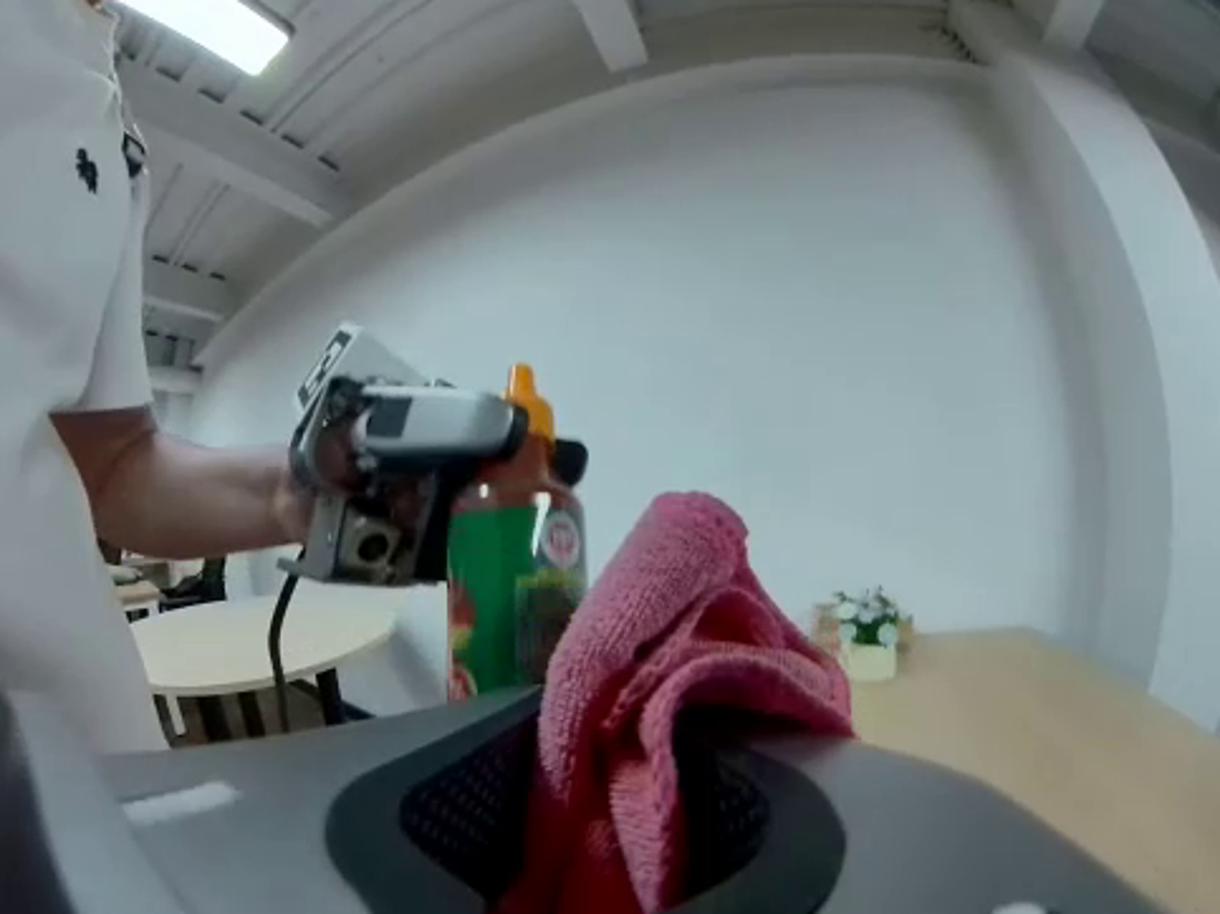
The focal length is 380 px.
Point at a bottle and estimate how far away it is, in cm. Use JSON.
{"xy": [519, 564], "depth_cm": 12.1}
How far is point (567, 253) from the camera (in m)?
1.147
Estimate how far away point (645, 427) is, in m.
1.056
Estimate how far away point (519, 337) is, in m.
1.217
